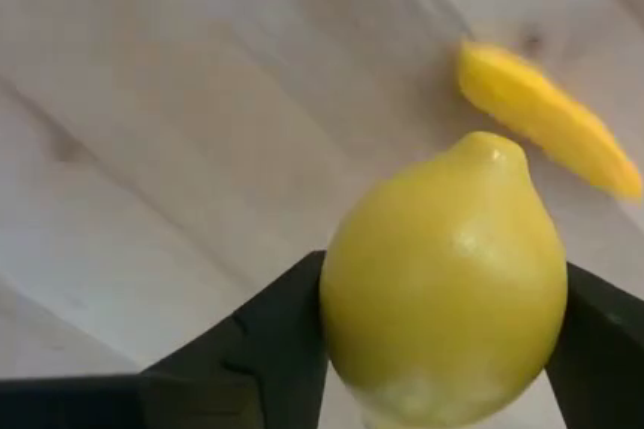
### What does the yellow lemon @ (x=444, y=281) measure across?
4.4 cm

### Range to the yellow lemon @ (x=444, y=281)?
7.3 cm

